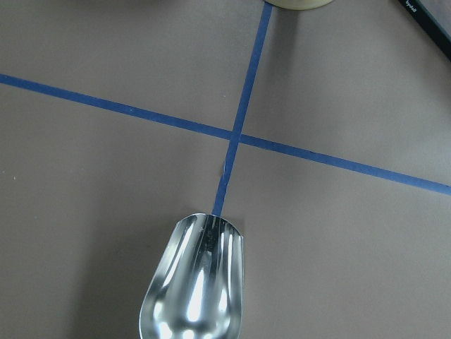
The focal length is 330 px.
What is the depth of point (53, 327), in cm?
33.9
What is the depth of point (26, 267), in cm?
34.1
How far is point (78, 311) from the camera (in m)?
0.34
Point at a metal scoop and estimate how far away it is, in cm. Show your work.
Location: (193, 299)
Opposite edges: (153, 276), (242, 276)
Apparent span = 242 − 153 = 89 px
Real span ≈ 8.9 cm
Distance = focal length × real span / apparent span = 330 × 8.9 / 89 = 33.0 cm
